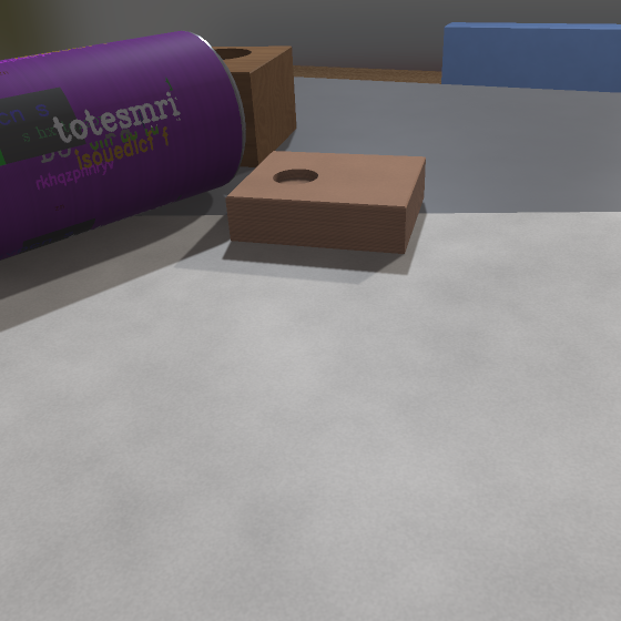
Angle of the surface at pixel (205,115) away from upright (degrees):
12
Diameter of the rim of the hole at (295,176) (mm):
18
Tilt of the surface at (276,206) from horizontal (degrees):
89
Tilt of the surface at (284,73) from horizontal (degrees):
90
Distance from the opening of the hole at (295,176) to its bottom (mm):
4
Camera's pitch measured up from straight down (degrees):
59
